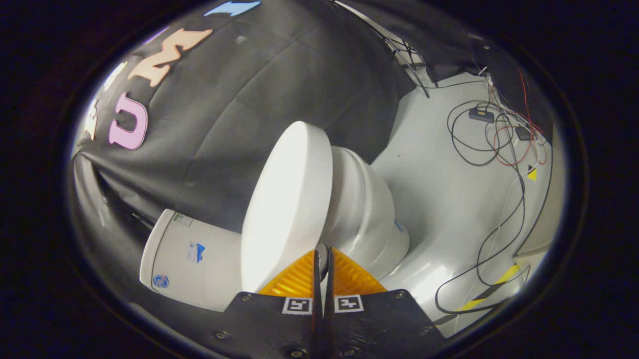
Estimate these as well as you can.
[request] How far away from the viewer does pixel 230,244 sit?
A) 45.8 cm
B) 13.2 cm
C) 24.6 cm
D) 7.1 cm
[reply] A
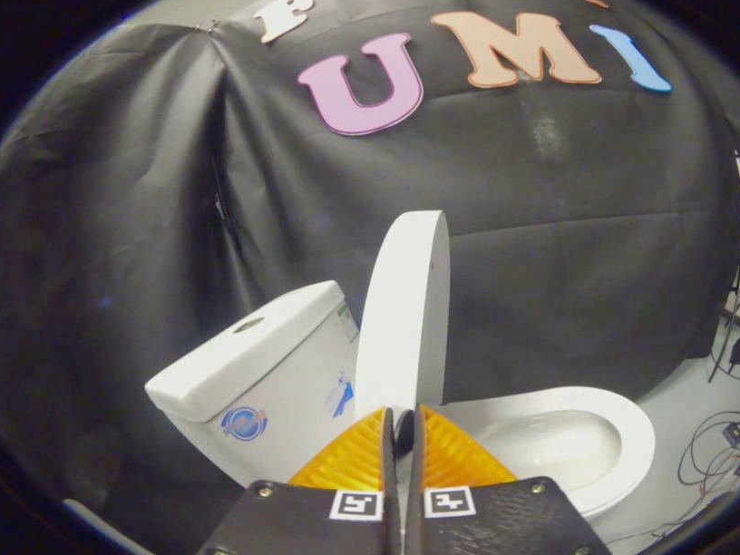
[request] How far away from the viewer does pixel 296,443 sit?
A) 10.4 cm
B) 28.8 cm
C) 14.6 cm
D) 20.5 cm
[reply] B
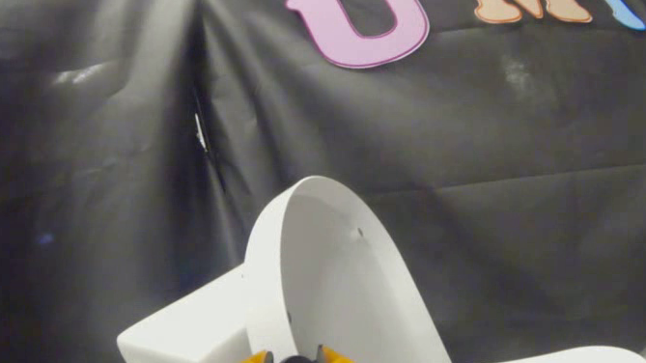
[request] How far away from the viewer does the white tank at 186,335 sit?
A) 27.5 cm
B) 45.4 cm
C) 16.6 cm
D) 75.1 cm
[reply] C
